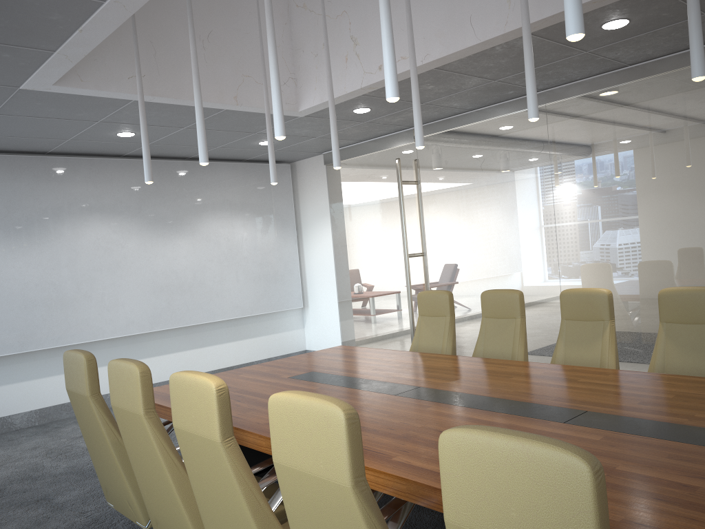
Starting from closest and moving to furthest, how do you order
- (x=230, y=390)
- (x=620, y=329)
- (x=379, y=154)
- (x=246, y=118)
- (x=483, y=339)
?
(x=230, y=390), (x=483, y=339), (x=620, y=329), (x=246, y=118), (x=379, y=154)

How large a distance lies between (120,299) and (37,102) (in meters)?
3.43

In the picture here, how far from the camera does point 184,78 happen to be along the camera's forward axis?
5.97 metres

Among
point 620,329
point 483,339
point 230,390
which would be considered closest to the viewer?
point 230,390

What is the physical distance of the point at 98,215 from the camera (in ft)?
27.2

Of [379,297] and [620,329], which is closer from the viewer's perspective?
[620,329]

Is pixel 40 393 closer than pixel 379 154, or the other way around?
pixel 40 393

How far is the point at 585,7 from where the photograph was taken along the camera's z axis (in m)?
4.45

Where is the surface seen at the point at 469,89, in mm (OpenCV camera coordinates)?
(1259, -1890, 6585)

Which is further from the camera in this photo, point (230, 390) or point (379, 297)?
point (379, 297)

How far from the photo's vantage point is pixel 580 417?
10.6 feet

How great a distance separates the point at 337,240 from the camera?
9.90 metres

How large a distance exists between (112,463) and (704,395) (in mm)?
3527

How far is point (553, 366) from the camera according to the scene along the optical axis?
4504mm

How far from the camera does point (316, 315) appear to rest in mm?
10523

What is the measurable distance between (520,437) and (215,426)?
4.80ft

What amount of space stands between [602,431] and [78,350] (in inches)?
122

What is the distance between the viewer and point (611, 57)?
5854mm

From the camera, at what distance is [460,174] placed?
26.1 ft

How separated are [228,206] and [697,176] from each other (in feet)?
21.3

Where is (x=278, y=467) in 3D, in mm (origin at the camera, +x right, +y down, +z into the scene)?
(-267, 731, 2201)

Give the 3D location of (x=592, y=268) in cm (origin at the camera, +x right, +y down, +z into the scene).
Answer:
(265, 4, 673)

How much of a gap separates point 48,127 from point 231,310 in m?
3.98
